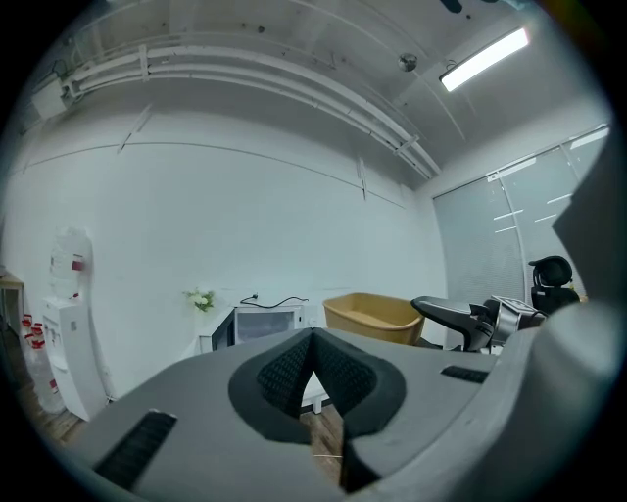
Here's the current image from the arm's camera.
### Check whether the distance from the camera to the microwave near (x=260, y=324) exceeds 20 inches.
Yes

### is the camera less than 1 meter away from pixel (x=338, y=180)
No

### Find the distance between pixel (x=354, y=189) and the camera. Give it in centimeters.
177.8

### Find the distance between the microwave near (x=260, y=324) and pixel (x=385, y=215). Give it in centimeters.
201.7

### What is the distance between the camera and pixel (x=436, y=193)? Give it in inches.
88.7

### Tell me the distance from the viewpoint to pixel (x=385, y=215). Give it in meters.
1.966

